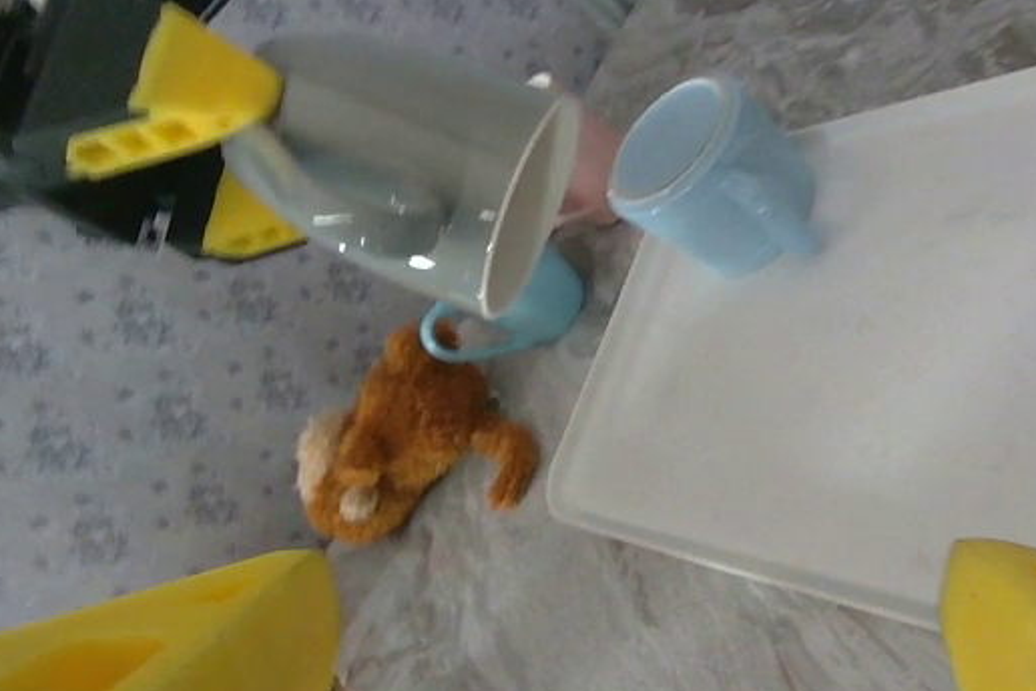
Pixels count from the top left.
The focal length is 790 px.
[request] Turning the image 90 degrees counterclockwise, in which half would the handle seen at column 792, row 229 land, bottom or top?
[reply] top
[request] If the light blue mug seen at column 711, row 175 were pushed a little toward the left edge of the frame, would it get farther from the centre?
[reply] no
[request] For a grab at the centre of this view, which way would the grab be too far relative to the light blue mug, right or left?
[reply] left
